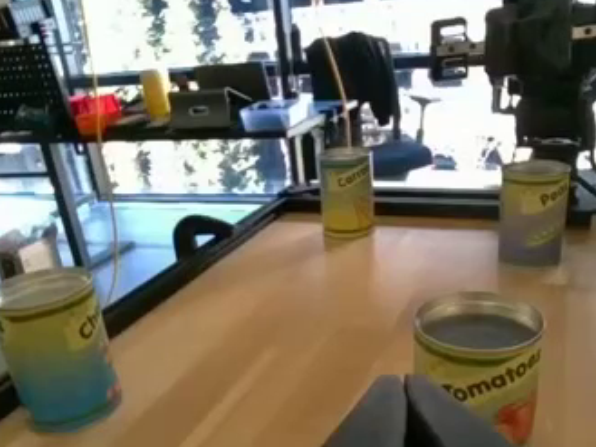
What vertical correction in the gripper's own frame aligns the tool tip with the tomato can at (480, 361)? 2.7 in down
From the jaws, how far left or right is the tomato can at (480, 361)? 2.2 in right
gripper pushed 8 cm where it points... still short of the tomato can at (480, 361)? Yes
